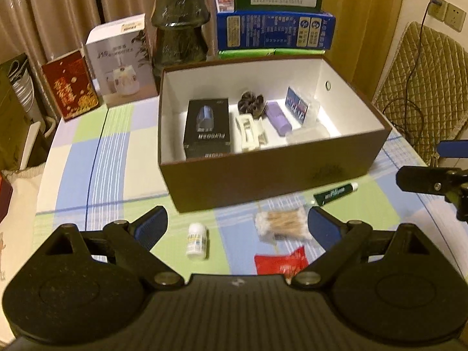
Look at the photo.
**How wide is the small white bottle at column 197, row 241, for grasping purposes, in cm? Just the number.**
2.8

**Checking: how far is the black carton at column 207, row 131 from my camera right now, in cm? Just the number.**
41.1

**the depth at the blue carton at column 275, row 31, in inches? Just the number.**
19.5

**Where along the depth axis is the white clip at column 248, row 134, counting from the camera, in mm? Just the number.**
450

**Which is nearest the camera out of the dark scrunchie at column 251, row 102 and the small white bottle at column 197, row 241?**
small white bottle

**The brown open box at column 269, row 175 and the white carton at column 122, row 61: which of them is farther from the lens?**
white carton

